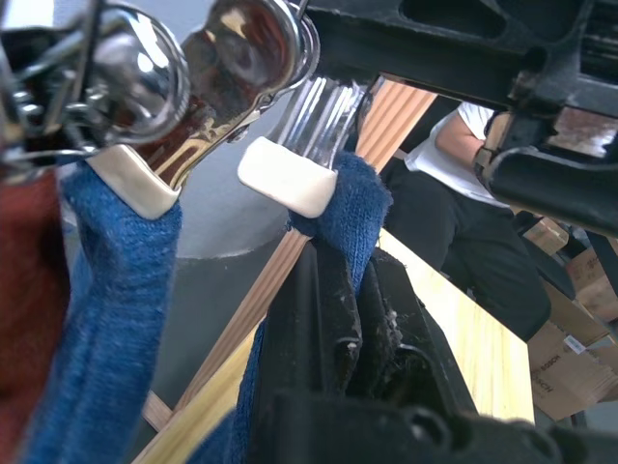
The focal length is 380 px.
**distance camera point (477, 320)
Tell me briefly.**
About 39.9 cm from the camera.

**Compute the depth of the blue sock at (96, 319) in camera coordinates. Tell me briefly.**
Roughly 9.0 cm.

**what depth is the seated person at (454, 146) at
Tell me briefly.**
That's 93.7 cm.

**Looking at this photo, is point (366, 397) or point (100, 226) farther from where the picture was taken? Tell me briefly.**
That's point (100, 226).

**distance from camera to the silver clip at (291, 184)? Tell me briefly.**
Around 8.4 cm.

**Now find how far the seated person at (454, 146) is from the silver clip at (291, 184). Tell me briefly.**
Roughly 95.3 cm.

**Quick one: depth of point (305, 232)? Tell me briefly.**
I'd say 8.4 cm.

